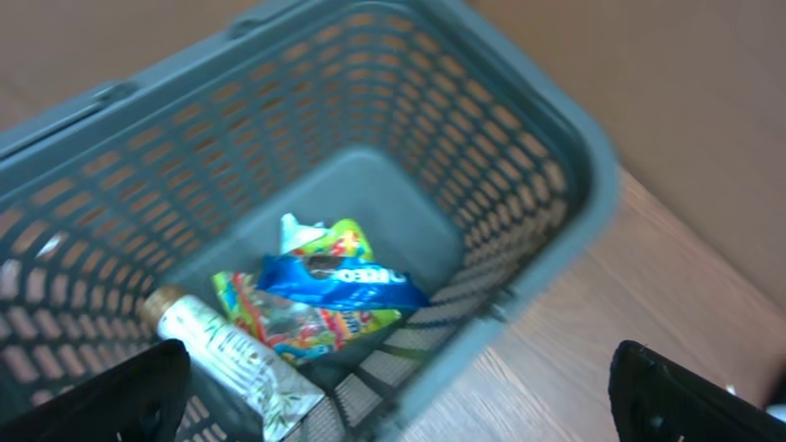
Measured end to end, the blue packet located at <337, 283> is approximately 17.1 cm.
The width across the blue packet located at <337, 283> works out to 5.6 cm.
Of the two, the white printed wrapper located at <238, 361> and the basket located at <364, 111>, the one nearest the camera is the white printed wrapper.
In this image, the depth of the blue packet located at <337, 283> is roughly 41.7 cm.
